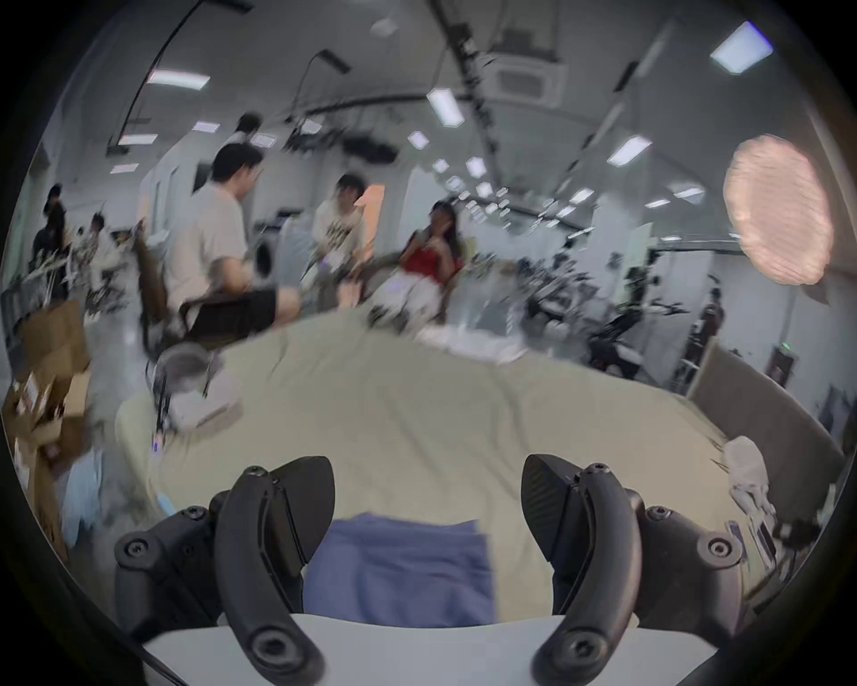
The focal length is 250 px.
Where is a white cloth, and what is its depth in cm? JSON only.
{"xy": [483, 346], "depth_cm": 100.9}
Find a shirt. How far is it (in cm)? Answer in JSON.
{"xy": [340, 232], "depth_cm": 173.6}
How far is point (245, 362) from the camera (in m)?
0.575
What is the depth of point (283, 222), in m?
1.871
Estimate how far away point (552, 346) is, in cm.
301.5
